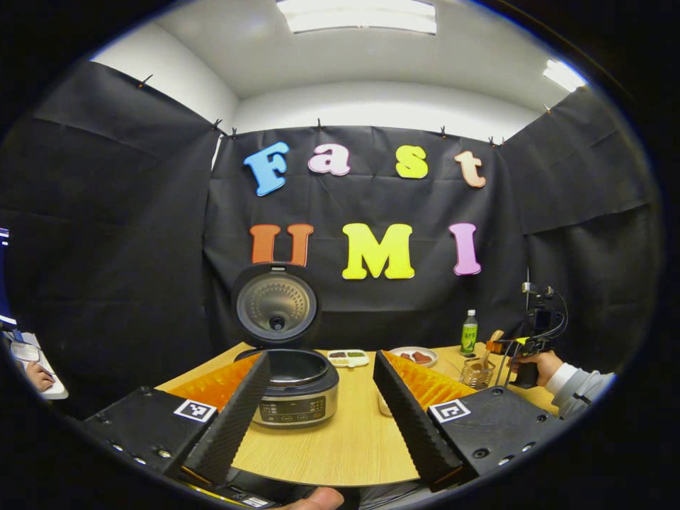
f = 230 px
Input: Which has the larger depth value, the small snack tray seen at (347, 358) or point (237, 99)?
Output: Point (237, 99) is the more distant one.
